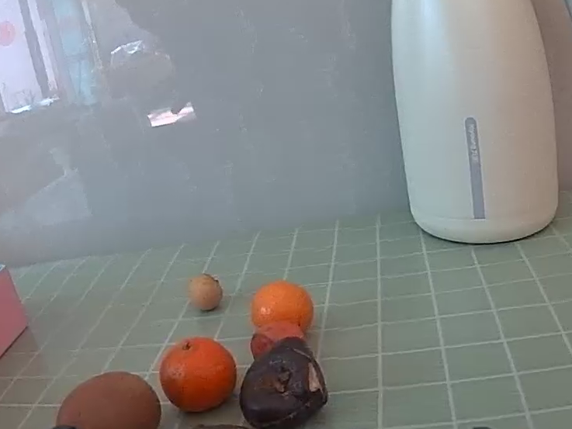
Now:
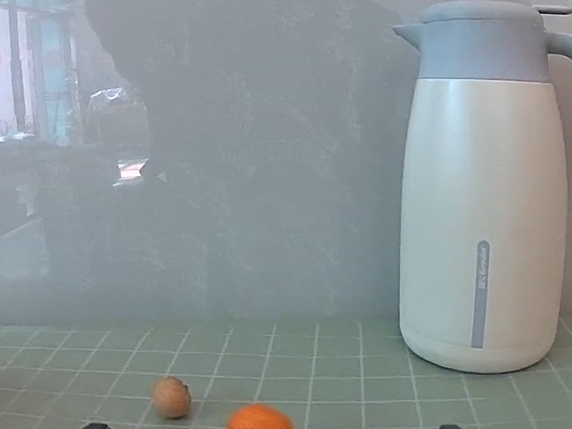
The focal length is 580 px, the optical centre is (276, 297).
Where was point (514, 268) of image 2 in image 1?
[504, 141]
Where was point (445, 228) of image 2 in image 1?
[435, 112]
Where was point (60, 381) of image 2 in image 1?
[106, 298]
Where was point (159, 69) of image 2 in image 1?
[162, 10]
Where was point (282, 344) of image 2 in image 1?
[306, 240]
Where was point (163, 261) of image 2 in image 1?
[190, 183]
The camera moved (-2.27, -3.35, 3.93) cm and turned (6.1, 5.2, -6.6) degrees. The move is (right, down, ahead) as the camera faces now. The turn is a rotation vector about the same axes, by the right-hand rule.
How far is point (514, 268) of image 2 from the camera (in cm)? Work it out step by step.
Match in image 1: (504, 141)
Lens distortion: too large to triangulate
Estimated depth: about 37.0 cm
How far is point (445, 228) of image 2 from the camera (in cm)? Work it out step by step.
Match in image 1: (435, 112)
Lens distortion: too large to triangulate
Estimated depth: about 38.3 cm
